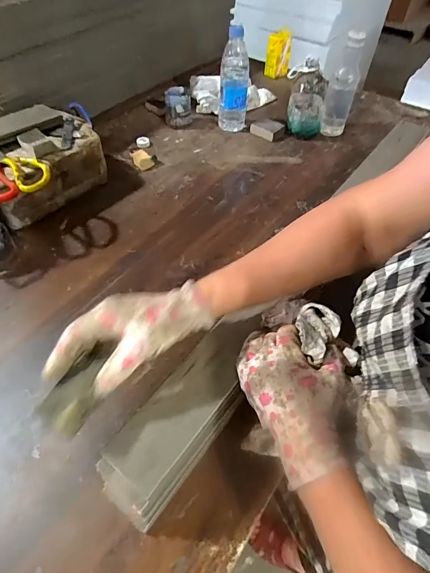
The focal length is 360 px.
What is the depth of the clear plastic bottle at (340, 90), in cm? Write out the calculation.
Endpoints: (359, 31), (328, 137)
Real span ≈ 25.4 cm
Span in the image = √((359 - 328)² + (137 - 31)²) = 110 px
Distance = focal length · real span / span in the image = 360 · 25.4 / 110 = 83.1 cm
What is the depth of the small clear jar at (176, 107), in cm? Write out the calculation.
Endpoints: (177, 86), (179, 128)
Real span ≈ 10.2 cm
Span in the image = √((179 - 177)² + (128 - 86)²) = 42 px
Distance = focal length · real span / span in the image = 360 · 10.2 / 42 = 87.4 cm
